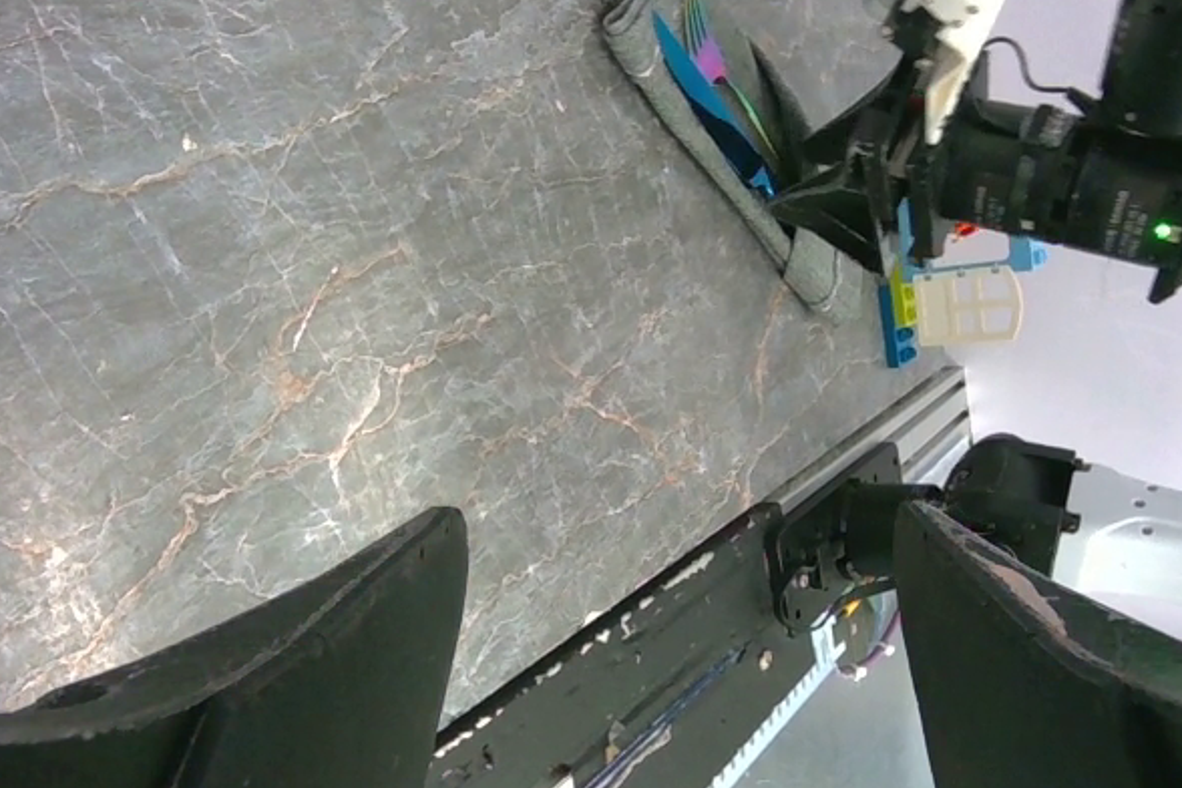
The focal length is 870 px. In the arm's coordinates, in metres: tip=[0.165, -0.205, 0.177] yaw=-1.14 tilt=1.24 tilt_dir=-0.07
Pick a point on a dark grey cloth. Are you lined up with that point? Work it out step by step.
Dark grey cloth: at (628, 17)
Going straight down, the gripper lands at: (190, 509)
Error right in the image: about 0.164 m
Error up in the image: about 0.216 m
Image right, in the arm's axes = (cos(yaw), sin(yaw)) = (cos(-1.14), sin(-1.14)) = (0.418, -0.909)
Image up, in the arm's axes = (-sin(yaw), cos(yaw)) = (0.909, 0.418)
Move = error right * image right + error up * image up = 0.164 * (0.418, -0.909) + 0.216 * (0.909, 0.418) = (0.265, -0.059) m
Target = tip + move = (0.165, -0.205) + (0.265, -0.059) = (0.430, -0.264) m
Distance to move = sqrt(0.265^2 + (-0.059)^2) = 0.271 m
Lined up (within 0.02 m)? 0.271 >= 0.02, so no
